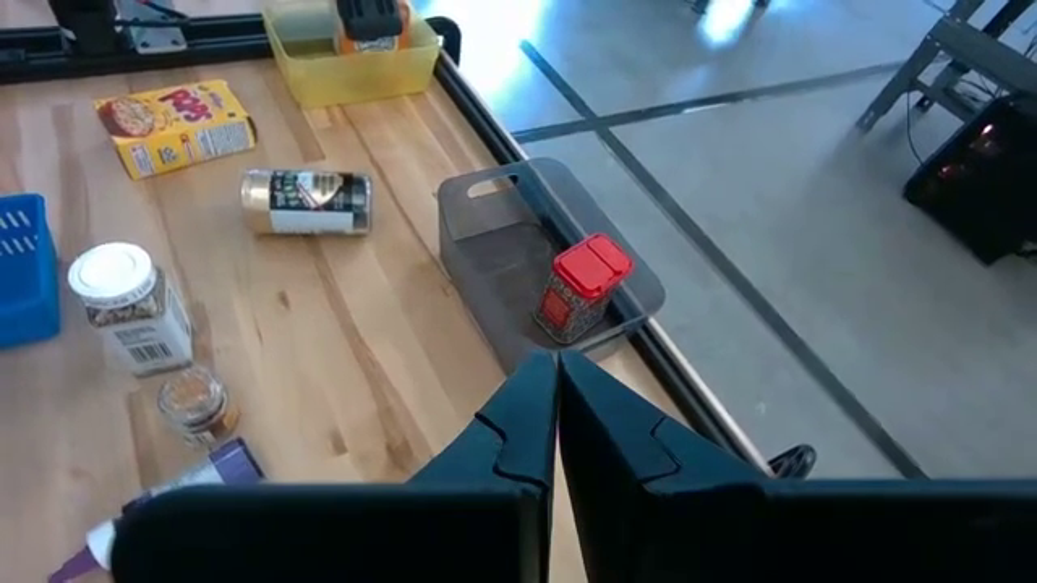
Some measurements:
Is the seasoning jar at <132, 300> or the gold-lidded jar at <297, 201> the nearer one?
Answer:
The seasoning jar.
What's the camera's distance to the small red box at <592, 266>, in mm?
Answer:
445 millimeters.
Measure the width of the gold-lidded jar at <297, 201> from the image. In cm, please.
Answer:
5.7 centimeters.
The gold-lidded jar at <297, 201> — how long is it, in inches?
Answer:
4.4 inches.
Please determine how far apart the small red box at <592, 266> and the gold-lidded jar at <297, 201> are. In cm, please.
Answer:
26.7 centimeters.
